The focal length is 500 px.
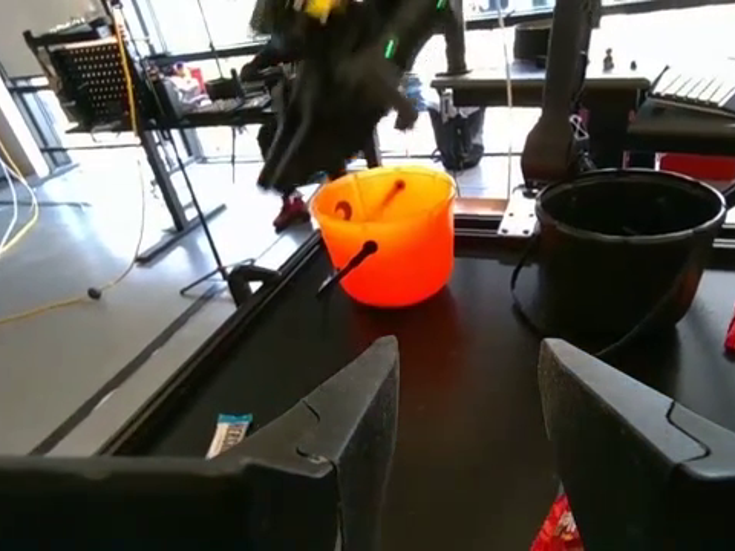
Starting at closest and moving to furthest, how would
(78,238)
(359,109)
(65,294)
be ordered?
(359,109) → (65,294) → (78,238)

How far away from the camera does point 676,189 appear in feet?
1.63

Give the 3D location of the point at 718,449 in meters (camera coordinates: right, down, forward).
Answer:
(0.043, 0.021, 0.056)

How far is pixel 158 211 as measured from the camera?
11.371 feet

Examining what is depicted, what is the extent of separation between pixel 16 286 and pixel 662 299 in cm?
334.6

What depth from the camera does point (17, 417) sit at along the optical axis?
1974 mm

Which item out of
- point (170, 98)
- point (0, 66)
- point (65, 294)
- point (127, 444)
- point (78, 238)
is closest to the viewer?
point (127, 444)

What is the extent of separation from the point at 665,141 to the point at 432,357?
2.204ft

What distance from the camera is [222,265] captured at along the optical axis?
2672mm

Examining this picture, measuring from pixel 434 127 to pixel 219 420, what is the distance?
8.972 ft

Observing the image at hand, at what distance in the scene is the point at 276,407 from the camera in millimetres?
516

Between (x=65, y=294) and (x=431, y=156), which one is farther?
(x=431, y=156)

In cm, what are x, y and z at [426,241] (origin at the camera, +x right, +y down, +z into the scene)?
(6.8, -3.9, 56.3)

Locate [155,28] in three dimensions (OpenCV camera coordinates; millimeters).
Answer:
(-1435, -1684, 3504)

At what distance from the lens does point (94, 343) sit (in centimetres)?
230.7

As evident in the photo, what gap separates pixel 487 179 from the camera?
287.5cm

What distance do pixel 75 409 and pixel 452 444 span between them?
1937mm

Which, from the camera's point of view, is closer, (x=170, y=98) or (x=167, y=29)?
(x=170, y=98)

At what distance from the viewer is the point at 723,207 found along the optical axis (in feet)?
1.36

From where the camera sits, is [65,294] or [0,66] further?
[0,66]

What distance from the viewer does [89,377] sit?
6.900 feet

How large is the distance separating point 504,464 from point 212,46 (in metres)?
3.68

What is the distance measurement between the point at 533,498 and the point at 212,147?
12.469 feet
